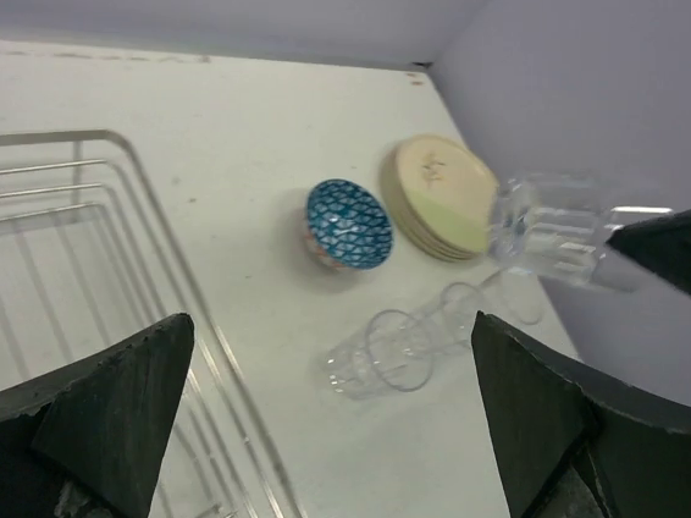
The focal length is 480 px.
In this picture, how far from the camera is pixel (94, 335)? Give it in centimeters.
41.5 cm

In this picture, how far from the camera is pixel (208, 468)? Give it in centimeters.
41.5 cm

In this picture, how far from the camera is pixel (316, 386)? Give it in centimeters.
50.4 cm

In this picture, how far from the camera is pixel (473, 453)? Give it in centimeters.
57.2 cm

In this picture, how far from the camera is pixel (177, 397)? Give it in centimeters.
13.6 cm

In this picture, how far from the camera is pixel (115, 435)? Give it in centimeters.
10.0 cm

